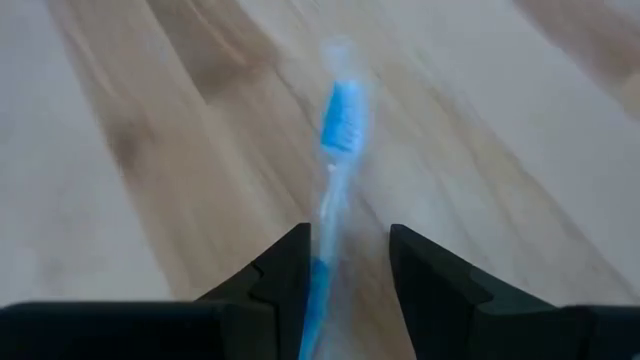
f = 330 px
How far is it, along the gripper's heading, from the fingertips to the blue toothbrush at pixel 335,190?
1.6 centimetres

Sideways distance, fingertips to the blue toothbrush at pixel 335,190?
left: 0.5 centimetres

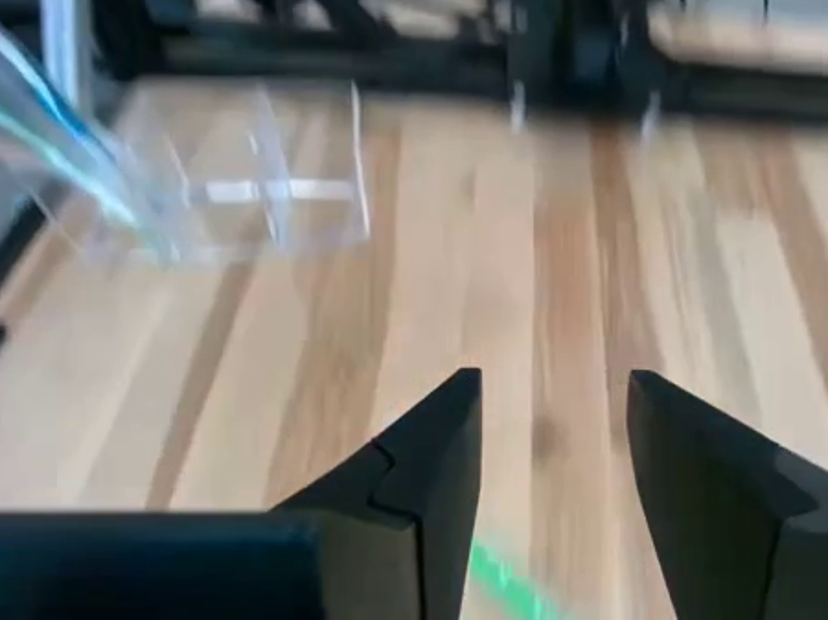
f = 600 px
How far is it, along the gripper's heading, from the fingertips to the green brush at pixel 503,576?
11.6 centimetres

Sideways distance, fingertips to the green brush at pixel 503,576?
left: 0.8 centimetres

